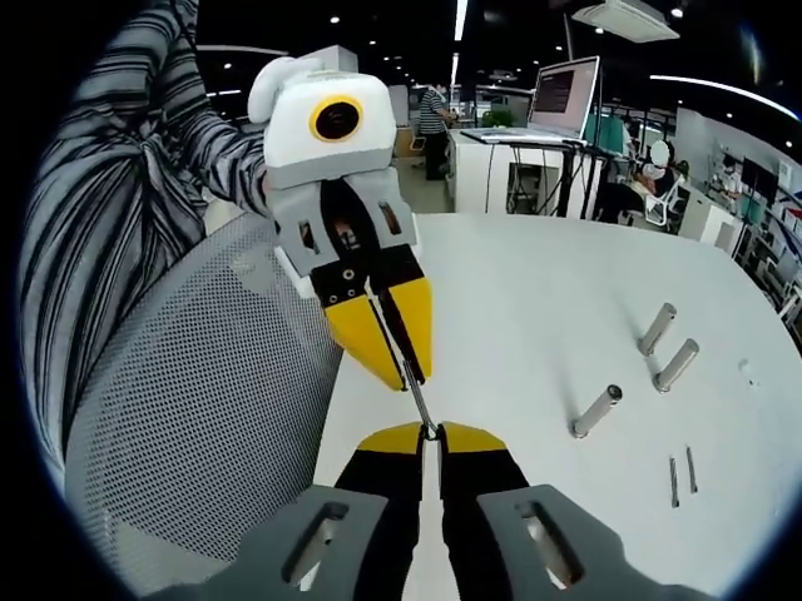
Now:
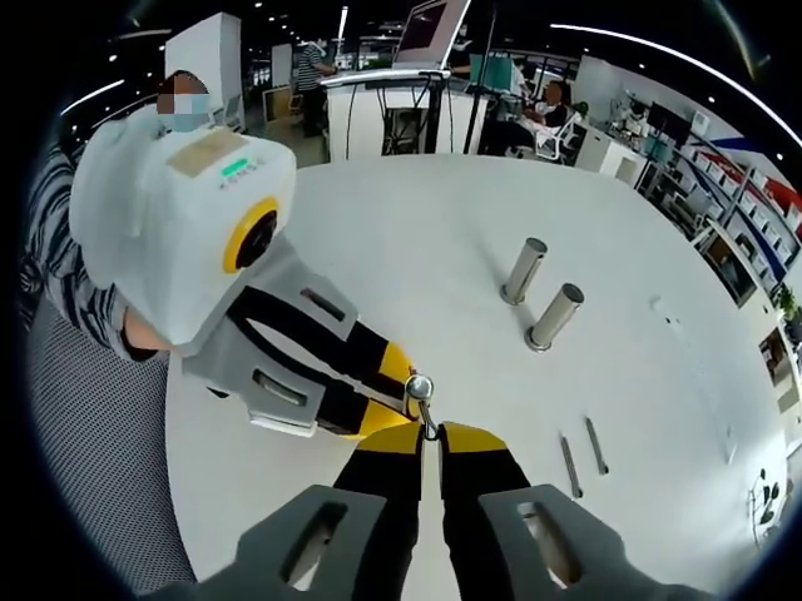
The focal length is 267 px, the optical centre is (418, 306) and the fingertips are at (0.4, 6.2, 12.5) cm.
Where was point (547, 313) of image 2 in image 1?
[672, 362]
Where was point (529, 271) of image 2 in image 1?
[662, 328]
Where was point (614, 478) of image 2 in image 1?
[700, 496]
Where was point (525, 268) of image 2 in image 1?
[660, 326]
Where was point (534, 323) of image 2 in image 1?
[661, 370]
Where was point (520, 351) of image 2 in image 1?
[648, 393]
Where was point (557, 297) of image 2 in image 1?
[681, 349]
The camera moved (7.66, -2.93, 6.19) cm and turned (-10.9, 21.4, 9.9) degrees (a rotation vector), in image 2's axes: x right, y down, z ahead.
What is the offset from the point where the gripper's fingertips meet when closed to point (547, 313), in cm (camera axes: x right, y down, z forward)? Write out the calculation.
Same point in image 1: (672, 362)
Lens distortion: too large to triangulate
Estimated depth ~ 19.1 cm
Right of the camera ~ 10.2 cm
Down from the camera ~ 0.5 cm
From the fingertips = (right, down, depth) - fingertips = (10.2, 0.5, 19.1) - (0.4, 6.2, 12.5) = (9.8, -5.7, 6.6) cm
Between the fingers? no
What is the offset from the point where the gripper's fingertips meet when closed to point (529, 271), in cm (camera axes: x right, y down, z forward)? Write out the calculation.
Same point in image 1: (662, 328)
Lens distortion: noticeable, but triangulation still works here
Corrected for the turn = (662, 328) rotated by (10.9, -21.4, -9.9) degrees = (519, 251)
Shift in y = 251 - 271 = -20 px
Pixels from centre = 251 - 306 = -55 px
Depth = (focal length * move down - pixels from centre * move ahead) / shift = (267 * (-2.93) - (-55) * 6.19) / (-20) = (-782.31 - (-340.45)) / (-20) = -441.86 / (-20) = 22.1 cm
Right of the camera ~ 9.9 cm
Down from the camera ~ -3.2 cm
From the fingertips = (right, down, depth) - fingertips = (9.9, -3.2, 22.1) - (0.4, 6.2, 12.5) = (9.5, -9.4, 9.6) cm
Between the fingers? no
